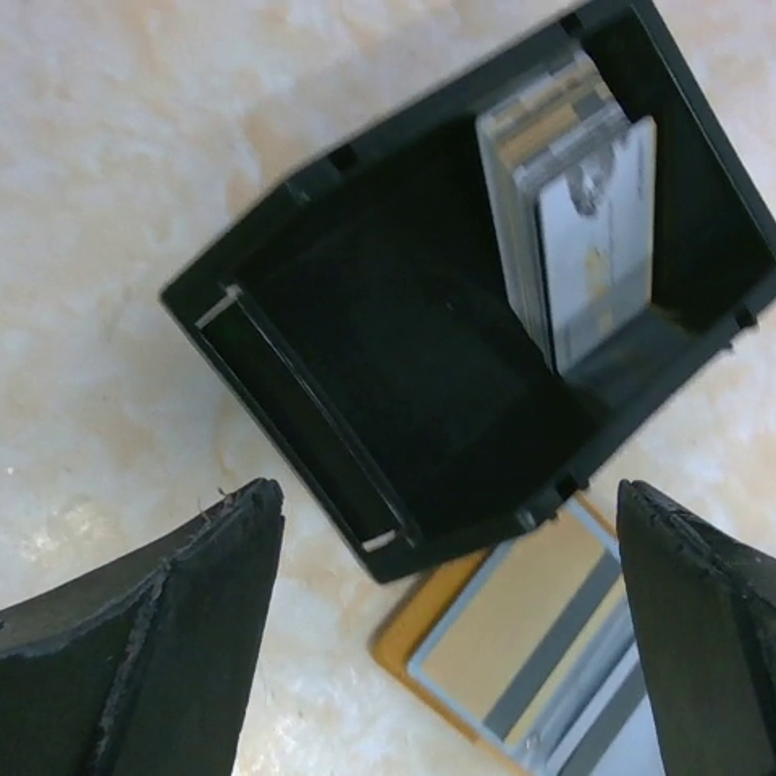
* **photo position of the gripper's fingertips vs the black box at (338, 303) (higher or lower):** lower
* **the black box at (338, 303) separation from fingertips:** 13 centimeters
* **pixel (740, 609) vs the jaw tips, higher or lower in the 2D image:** lower
